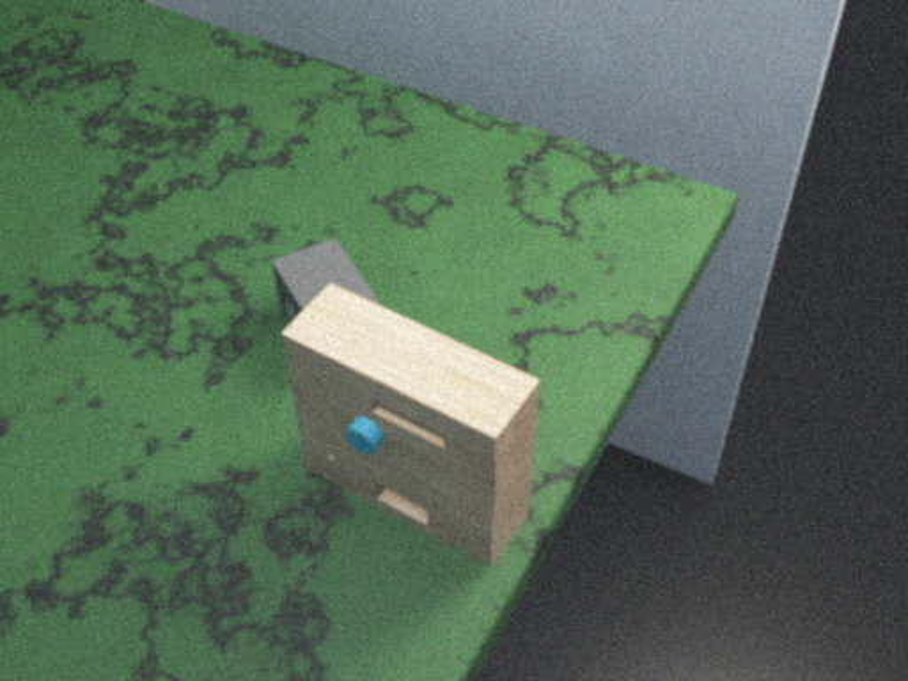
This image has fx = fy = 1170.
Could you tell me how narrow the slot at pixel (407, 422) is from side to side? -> About 1.4 cm.
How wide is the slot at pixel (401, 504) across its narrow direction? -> About 1.8 cm.
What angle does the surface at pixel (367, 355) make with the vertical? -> About 90°.
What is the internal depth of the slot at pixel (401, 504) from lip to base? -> About 0.9 cm.
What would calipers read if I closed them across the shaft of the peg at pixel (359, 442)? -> About 2.2 cm.
